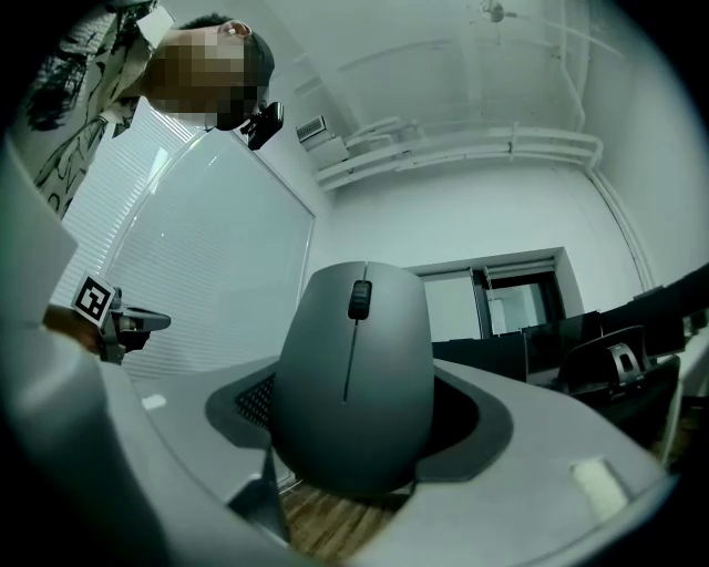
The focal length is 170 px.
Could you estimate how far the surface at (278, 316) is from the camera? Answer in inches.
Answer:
About 43.8 inches.
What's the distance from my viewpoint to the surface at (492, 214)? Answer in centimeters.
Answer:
About 113.6 centimeters.
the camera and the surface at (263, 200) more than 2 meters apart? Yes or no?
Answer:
No.
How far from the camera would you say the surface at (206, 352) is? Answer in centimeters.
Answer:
About 63.7 centimeters.
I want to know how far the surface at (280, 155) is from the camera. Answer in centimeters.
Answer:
About 116.6 centimeters.
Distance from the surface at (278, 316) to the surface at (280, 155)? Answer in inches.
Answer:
About 52.1 inches.
